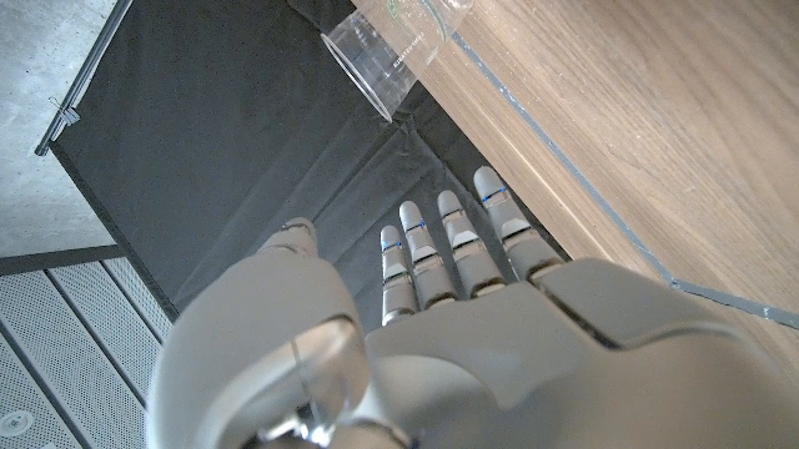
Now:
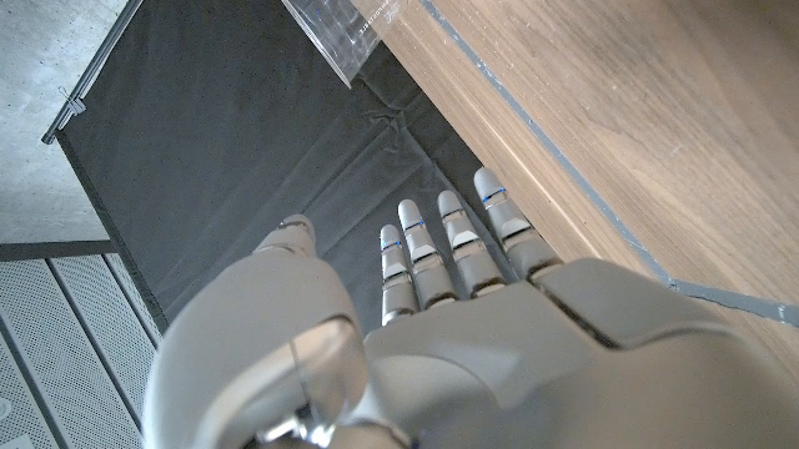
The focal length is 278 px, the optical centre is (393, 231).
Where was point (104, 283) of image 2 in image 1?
[106, 291]
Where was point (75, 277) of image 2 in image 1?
[76, 286]
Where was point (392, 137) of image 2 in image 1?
[403, 141]
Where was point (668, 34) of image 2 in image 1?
[691, 113]
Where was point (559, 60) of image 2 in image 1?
[588, 106]
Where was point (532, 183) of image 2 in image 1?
[544, 188]
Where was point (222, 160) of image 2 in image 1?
[232, 167]
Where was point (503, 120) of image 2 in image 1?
[521, 136]
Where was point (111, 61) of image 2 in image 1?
[103, 68]
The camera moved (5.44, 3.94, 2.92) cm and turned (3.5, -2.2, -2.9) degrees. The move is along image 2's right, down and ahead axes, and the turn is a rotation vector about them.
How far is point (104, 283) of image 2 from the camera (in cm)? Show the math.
Same point in image 1: (106, 291)
Lens distortion: small
Without the rotation = (106, 291) rotated by (-3.5, 2.2, 2.9) degrees = (121, 292)
Disparity in x = 121 - 104 = 17 px
Pixels from centre = 121 - 393 = -272 px
Depth = (focal length * move right - pixels from centre * move ahead) / disparity = (278 * 5.44 - (-272) * 2.92) / 17 = (1512.32 - (-794.24)) / 17 = 2306.56 / 17 = 135.7 cm
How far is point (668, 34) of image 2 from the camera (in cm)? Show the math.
Same point in image 1: (691, 113)
Lens distortion: small, but non-square pixels can throw off triangulation
Depth ~ 12.8 cm
